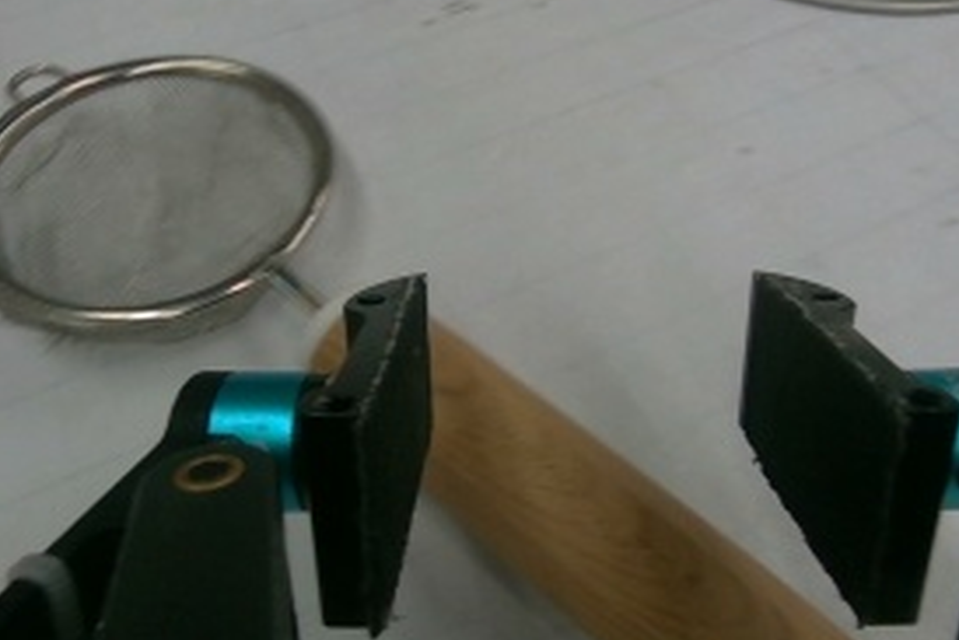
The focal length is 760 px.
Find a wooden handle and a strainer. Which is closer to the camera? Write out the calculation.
Wooden handle: at (684, 606), depth ≈ 11.0 cm
Strainer: at (141, 187), depth ≈ 16.7 cm
Depths: 11.0 < 16.7
Closer to the camera: wooden handle
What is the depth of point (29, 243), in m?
0.159
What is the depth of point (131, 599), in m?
0.051
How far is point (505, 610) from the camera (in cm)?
11.9
